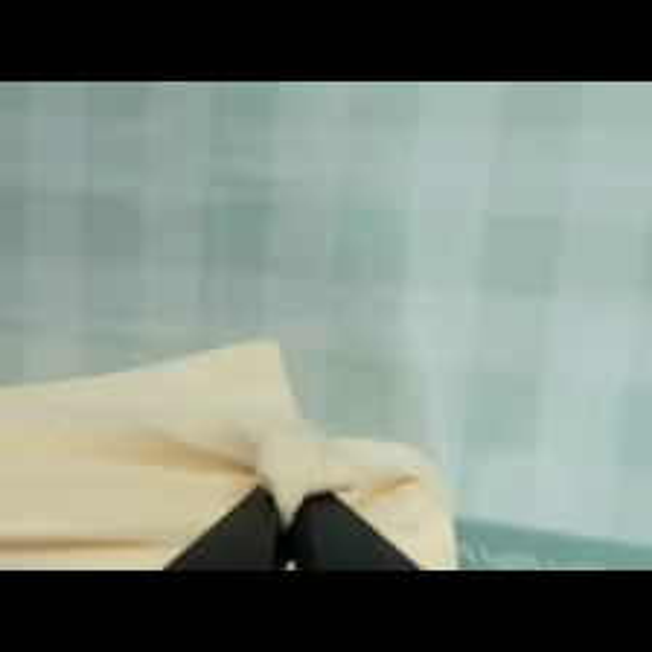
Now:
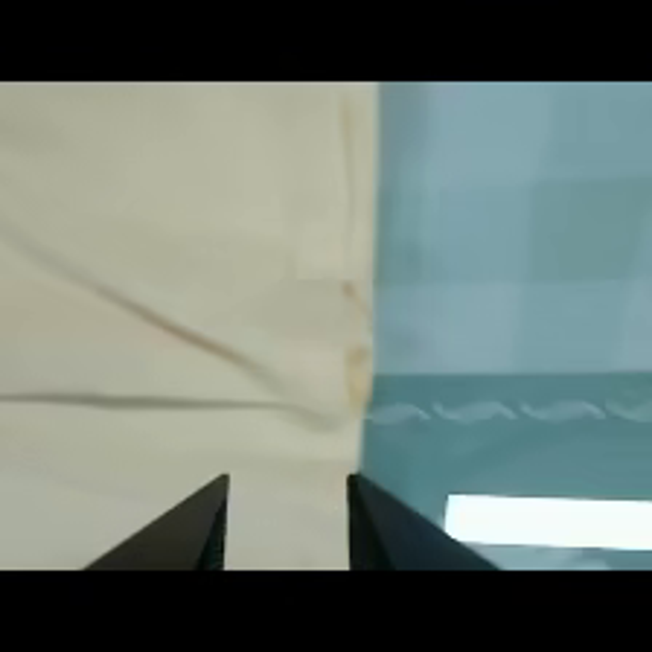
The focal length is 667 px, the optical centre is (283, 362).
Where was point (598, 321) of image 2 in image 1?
[649, 474]
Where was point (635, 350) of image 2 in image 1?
out of view
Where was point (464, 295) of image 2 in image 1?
[548, 437]
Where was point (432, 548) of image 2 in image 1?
on the gripper
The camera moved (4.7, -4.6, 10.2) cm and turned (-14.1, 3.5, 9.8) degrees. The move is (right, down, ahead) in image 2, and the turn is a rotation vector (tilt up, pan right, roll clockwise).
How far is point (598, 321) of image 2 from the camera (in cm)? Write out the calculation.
In image 1: (649, 474)
Lens distortion: small
Corrected for the turn = (649, 474) rotated by (14.1, -3.5, -9.8) degrees = (597, 250)
Shift in y = 250 - 321 = -71 px
Pixels from centre = 250 - 362 = -112 px
Depth = (focal length · move down - pixels from centre · move ahead) / shift = (667 · (-4.6) - (-112) · 10.2) / (-71) = (-3068.2 - (-1142.4)) / (-71) = -1925.8 / (-71) = 27.1 cm
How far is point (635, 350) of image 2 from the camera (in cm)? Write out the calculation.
In image 1: out of view, so can't triangulate
Depth ≈ 27.2 cm
